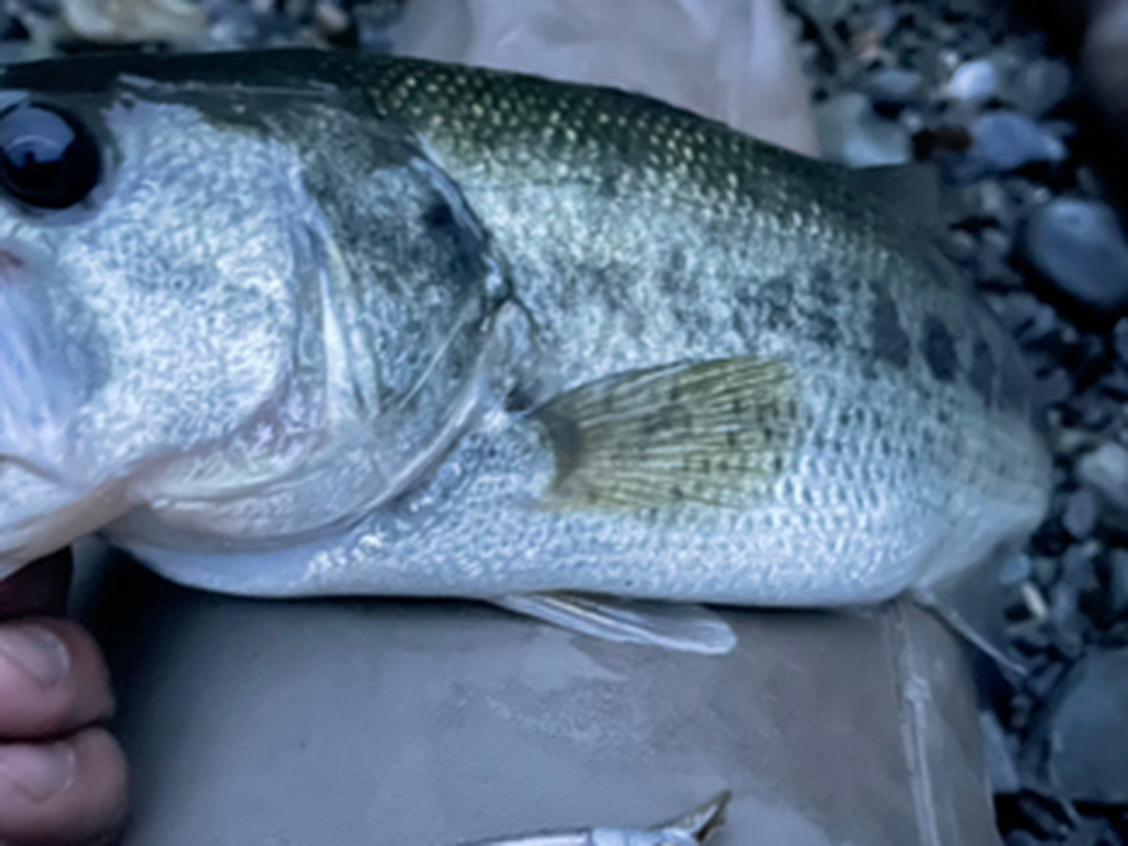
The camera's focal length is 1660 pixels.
Let me know the depth of the wet rock at [1105, 736].
A: 45 centimetres B: 5 centimetres C: 11 centimetres D: 22 centimetres

A

Next, the distance between the largemouth bass at [381, 346] and the wet rock at [1105, 736].
A: 39 centimetres B: 27 centimetres

B

